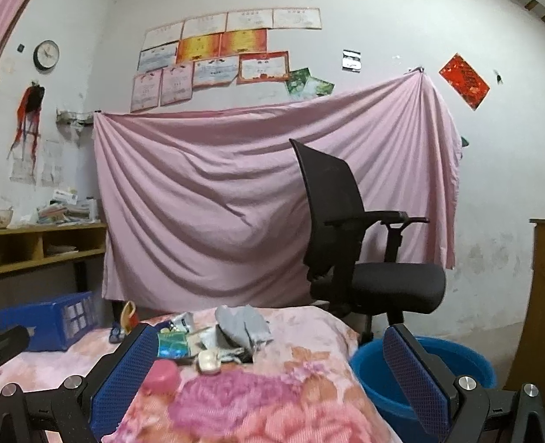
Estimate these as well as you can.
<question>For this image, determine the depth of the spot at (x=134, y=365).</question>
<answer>7.7 cm</answer>
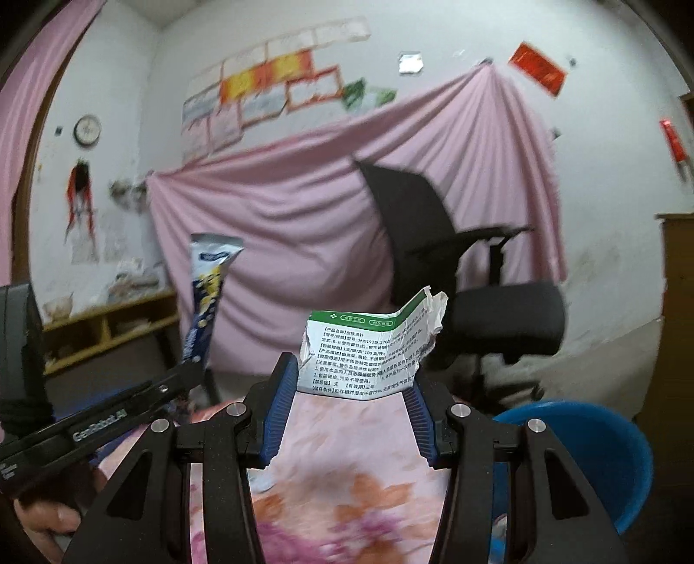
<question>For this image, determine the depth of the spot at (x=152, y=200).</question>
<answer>109.2 cm</answer>
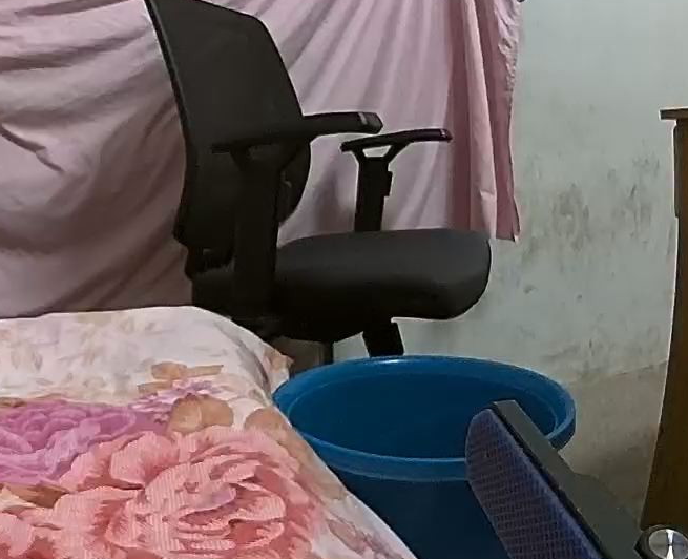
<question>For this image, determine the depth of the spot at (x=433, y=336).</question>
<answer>160.0 cm</answer>
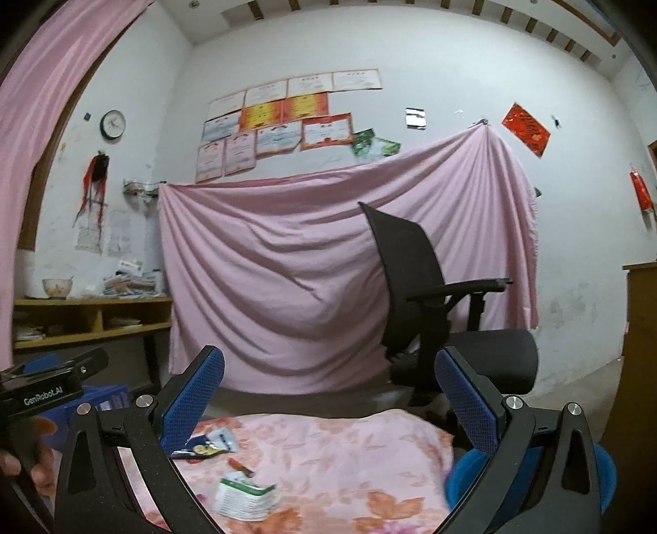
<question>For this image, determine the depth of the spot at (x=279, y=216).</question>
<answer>113.3 cm</answer>
